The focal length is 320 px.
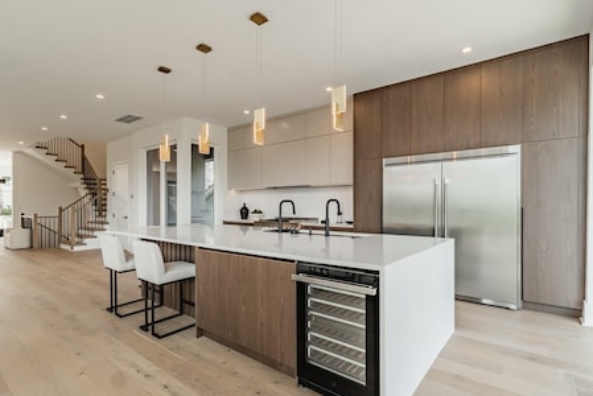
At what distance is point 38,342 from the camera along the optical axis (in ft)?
8.43

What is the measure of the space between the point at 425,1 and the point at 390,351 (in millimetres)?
2553

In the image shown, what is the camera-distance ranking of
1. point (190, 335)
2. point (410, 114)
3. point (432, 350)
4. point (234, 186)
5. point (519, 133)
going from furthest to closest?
point (234, 186) > point (410, 114) > point (519, 133) > point (190, 335) > point (432, 350)

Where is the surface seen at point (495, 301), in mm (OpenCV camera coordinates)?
(2153, 1130, 3406)

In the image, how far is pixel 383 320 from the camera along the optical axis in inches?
60.1

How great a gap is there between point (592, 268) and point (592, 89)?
1644 mm

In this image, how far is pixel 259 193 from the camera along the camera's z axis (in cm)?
642

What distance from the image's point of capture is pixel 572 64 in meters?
3.11

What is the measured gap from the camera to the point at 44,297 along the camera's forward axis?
12.6ft

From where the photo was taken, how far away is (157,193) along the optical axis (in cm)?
642

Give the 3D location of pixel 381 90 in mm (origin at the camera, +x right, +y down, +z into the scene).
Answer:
(1137, -1434, 4357)

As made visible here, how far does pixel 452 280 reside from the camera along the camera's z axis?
104 inches

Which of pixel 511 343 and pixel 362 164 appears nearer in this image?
pixel 511 343

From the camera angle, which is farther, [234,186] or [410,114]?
[234,186]

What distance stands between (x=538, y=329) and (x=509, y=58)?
272 cm

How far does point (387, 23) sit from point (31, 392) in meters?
3.72

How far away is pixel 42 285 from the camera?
442 centimetres

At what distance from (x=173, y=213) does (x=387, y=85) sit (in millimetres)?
4318

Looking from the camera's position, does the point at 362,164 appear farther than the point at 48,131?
No

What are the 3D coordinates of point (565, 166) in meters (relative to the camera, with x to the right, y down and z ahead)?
(2.63, -0.29, 3.13)

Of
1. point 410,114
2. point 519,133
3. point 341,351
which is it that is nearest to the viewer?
point 341,351

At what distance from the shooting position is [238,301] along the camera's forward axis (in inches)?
89.9

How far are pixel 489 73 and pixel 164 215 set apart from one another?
561cm
